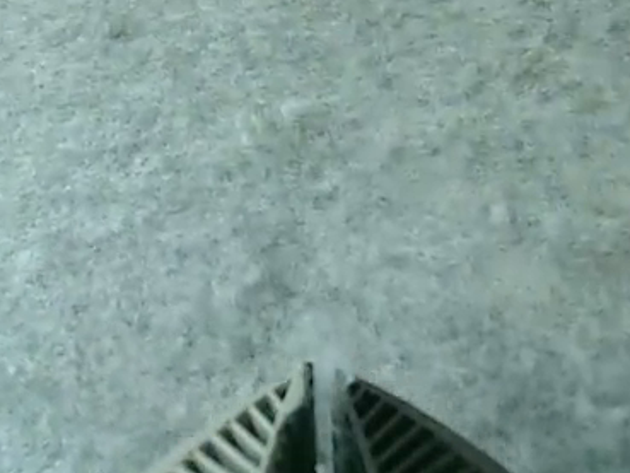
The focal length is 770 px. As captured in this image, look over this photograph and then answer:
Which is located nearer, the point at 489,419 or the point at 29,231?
the point at 489,419

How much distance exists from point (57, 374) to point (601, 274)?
0.139 m

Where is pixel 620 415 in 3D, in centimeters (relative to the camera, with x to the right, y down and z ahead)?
(6.4, 3.8, 15.7)

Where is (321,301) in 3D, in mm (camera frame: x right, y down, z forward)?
(2, 16, 192)

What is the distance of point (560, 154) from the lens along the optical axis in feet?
0.623

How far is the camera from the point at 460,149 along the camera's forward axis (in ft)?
0.658

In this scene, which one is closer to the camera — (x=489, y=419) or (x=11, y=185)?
(x=489, y=419)

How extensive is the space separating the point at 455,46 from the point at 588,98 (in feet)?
0.138

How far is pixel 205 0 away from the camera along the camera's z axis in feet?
0.849

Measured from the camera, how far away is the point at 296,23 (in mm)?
241

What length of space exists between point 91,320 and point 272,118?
7.5 cm

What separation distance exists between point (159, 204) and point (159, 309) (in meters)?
0.033

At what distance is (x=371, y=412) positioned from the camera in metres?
0.117

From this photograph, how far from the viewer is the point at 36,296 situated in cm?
22.2

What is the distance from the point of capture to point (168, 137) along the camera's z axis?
23.5 cm

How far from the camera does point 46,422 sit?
0.661 feet

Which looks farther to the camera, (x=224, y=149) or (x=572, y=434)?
(x=224, y=149)

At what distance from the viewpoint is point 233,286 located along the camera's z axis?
20.3 centimetres

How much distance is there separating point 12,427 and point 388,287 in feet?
0.334

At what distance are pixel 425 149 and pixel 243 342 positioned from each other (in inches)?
2.73

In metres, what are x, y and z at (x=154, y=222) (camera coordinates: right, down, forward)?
(-0.044, -0.004, 0.221)
